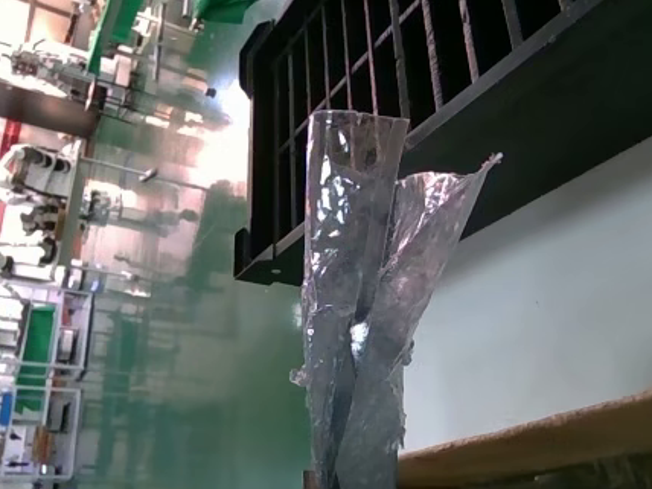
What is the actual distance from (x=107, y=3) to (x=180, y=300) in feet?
9.583

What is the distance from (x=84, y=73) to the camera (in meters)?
6.098

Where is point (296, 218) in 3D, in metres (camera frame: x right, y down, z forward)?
(-0.032, -0.027, 0.644)

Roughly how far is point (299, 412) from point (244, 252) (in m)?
1.878

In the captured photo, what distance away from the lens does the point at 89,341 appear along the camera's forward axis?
6403 mm

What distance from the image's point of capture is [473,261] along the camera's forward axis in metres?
0.580

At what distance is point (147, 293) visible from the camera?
4857 millimetres

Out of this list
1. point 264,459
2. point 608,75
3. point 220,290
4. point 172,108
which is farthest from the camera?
point 172,108

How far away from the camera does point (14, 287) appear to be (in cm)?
633.4

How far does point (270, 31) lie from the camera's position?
0.742 metres

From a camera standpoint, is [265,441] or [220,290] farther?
[220,290]

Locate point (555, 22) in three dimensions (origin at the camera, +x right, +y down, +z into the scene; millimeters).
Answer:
(132, -129, 357)

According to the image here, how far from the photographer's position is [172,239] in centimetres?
452.8

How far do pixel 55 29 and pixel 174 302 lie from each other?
4.809 metres

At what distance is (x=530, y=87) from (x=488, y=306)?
0.729 feet

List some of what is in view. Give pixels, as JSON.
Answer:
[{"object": "crate", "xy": [454, 92]}, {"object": "bag", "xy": [355, 322]}]

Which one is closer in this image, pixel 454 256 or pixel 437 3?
pixel 437 3

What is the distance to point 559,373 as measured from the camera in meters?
0.471
